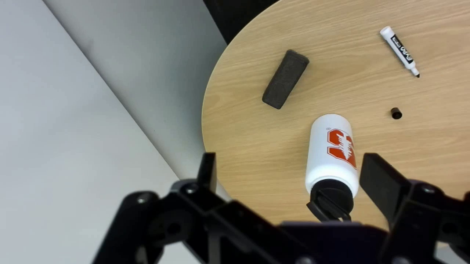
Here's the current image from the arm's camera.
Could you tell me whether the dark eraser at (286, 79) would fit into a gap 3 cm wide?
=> No
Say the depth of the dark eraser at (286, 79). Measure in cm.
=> 57.3
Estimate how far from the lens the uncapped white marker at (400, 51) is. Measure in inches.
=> 19.6
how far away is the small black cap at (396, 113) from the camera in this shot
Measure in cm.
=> 55.5
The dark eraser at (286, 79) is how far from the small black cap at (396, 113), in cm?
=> 23.5
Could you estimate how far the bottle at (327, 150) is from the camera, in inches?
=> 19.6
